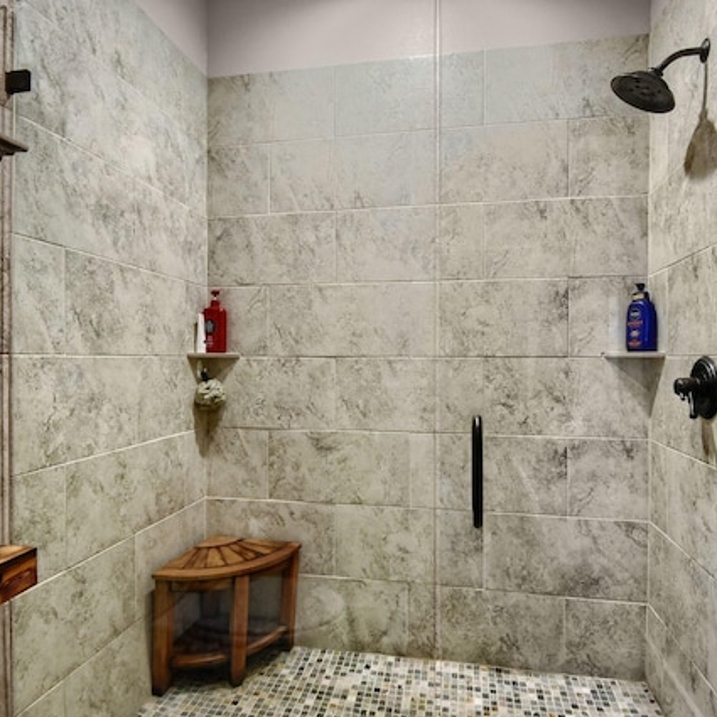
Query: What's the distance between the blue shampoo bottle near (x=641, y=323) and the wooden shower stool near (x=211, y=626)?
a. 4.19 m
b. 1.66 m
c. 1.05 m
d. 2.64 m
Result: b.
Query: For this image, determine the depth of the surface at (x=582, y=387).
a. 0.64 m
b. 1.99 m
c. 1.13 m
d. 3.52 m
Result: b.
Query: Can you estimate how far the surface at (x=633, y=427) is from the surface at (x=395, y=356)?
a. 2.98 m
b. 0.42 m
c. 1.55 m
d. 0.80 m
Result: d.
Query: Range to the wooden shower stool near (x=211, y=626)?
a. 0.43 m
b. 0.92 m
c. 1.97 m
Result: c.
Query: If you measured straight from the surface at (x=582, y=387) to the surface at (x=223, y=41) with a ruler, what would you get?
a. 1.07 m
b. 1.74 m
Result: b.
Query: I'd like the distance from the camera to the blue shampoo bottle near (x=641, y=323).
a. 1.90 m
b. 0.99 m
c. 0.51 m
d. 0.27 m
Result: a.
